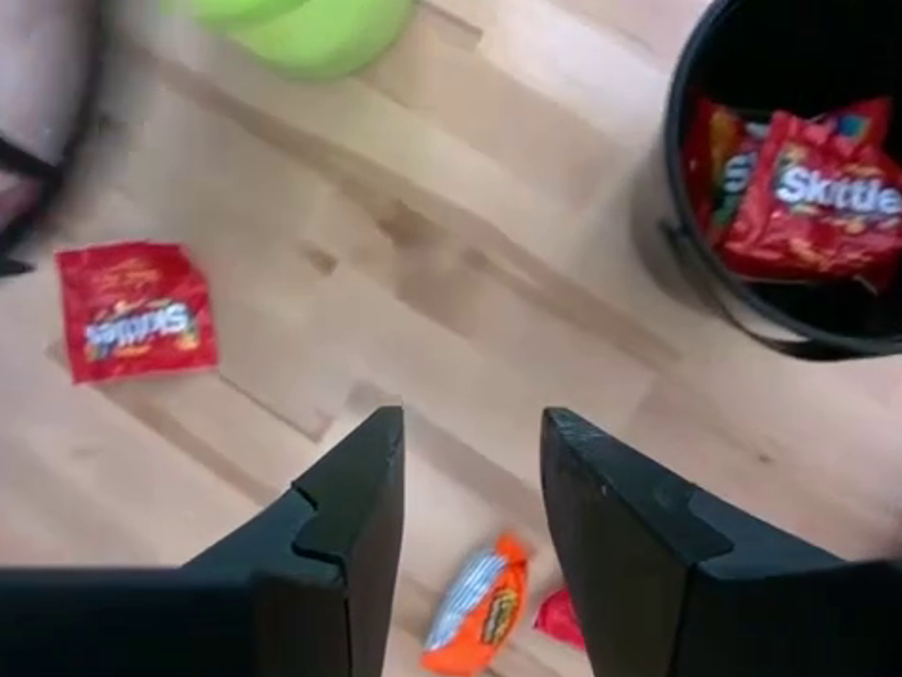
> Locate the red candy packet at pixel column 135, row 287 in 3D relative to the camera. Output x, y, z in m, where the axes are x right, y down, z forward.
(-0.157, -0.028, 0.328)
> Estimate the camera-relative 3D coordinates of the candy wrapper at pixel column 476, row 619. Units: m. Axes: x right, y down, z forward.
(0.023, 0.137, 0.302)
